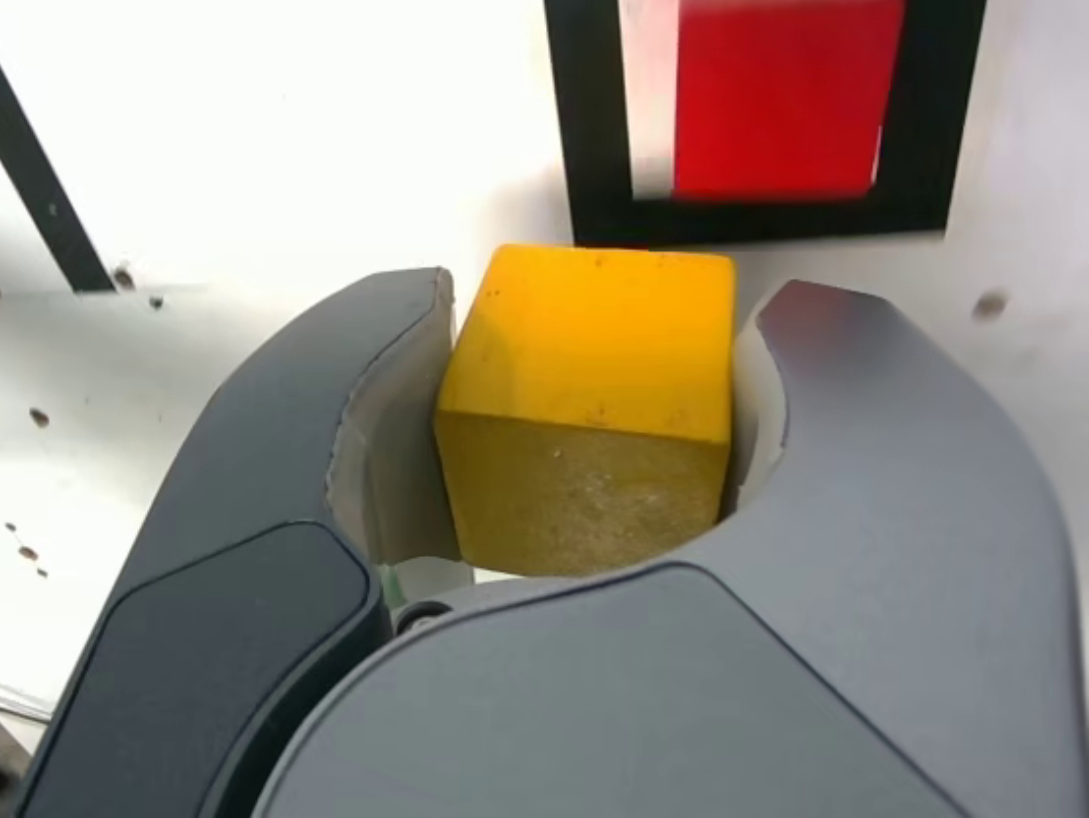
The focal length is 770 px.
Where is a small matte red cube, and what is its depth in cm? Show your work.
Position in the image: (789, 42)
Endpoints: (679, 76), (889, 84)
Apparent span = sqrt((889 - 679)^2 + (84 - 76)^2) = 210 px
Physical span: about 4.0 cm
Depth = focal length * physical span / apparent span = 770 * 4.0 / 210 = 14.7 cm
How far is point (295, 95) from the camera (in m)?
0.221
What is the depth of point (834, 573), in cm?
6.2
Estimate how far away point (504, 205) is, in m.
0.226
